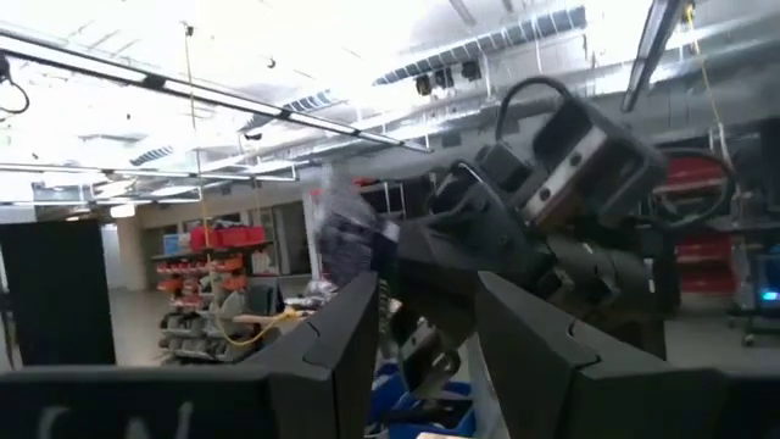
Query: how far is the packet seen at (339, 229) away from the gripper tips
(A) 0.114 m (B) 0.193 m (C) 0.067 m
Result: C
